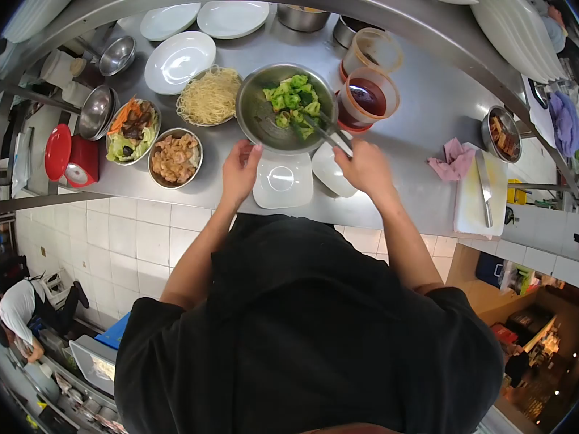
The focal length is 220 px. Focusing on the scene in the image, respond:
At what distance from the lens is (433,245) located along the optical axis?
1.628 metres

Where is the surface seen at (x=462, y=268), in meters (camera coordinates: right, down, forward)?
(1.831, 0.562, 1.783)

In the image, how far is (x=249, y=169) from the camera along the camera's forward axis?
1.421 ft

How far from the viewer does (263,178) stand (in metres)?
0.551

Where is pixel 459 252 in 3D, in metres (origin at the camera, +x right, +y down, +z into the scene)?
(1.686, 0.368, 1.715)

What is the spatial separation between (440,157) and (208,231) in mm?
772

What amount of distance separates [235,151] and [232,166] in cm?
3.9

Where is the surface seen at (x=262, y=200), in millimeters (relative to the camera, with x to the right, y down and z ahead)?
(-67, -42, 550)

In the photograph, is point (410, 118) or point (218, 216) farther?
point (410, 118)

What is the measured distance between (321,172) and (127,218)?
1.544 m

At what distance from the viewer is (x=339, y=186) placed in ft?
1.822

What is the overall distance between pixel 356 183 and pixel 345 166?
1.57 inches

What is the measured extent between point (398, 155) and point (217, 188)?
0.550m

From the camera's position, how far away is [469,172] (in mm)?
636

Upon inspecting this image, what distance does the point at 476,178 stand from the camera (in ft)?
2.095

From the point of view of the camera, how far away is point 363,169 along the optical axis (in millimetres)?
362

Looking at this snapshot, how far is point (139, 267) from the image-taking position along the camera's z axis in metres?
1.406

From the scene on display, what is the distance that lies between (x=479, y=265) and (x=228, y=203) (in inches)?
102.43

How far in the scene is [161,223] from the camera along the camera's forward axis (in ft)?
4.577
